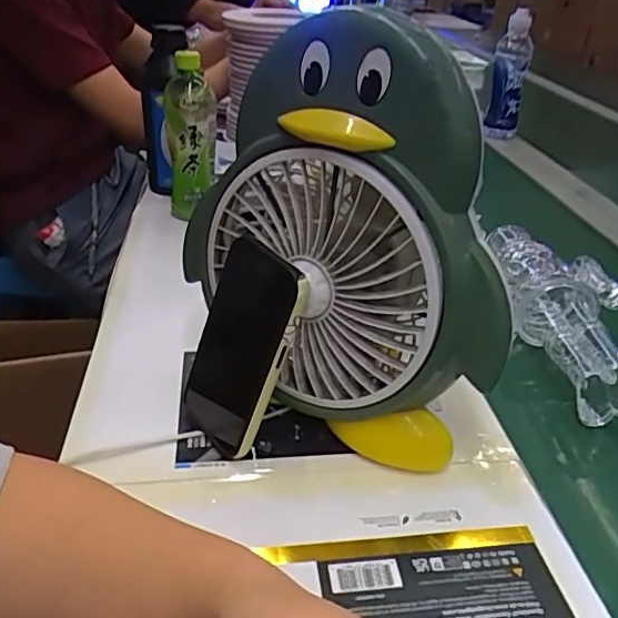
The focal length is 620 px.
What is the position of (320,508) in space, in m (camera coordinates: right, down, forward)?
(0.008, 0.135, 0.420)

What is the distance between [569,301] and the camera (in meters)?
0.592

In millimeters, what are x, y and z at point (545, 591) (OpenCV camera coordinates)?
(140, 168, 368)

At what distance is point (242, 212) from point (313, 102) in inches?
3.74

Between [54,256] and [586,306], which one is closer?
[586,306]

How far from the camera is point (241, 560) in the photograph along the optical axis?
0.877ft

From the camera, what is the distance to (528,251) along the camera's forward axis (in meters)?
0.649

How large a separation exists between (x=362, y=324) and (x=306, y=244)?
6.5cm

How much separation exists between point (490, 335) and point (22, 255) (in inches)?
42.88

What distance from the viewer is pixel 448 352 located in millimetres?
410

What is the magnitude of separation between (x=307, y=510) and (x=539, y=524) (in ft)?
0.504

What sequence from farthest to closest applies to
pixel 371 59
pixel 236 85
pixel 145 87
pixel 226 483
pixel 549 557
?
pixel 236 85 → pixel 145 87 → pixel 226 483 → pixel 549 557 → pixel 371 59

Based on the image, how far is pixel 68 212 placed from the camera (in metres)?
1.167

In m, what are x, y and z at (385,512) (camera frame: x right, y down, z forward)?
(0.051, 0.135, 0.413)

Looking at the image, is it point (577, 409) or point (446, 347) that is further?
point (577, 409)

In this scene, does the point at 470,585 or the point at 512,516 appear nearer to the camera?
the point at 470,585

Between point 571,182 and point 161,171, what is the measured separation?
653 millimetres

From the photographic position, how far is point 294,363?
1.511ft

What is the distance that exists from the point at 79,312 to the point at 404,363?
3.203ft

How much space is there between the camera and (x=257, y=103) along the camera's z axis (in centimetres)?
41.7

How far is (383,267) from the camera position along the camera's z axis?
393mm

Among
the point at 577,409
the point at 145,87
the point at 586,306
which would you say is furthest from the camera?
the point at 145,87

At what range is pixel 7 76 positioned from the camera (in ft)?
4.043
